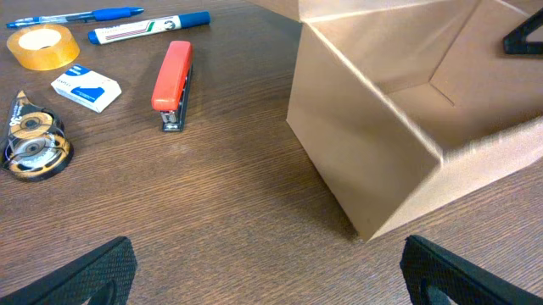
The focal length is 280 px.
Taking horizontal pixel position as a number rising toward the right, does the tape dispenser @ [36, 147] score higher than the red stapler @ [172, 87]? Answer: No
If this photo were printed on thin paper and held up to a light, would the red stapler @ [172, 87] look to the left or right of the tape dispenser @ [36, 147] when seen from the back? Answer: Left
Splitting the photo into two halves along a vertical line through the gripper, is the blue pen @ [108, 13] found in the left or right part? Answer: Left
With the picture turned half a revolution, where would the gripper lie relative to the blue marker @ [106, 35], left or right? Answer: Left
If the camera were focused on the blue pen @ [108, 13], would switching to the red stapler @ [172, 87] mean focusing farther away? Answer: No
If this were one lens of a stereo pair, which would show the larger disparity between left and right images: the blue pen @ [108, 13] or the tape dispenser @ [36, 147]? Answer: The tape dispenser
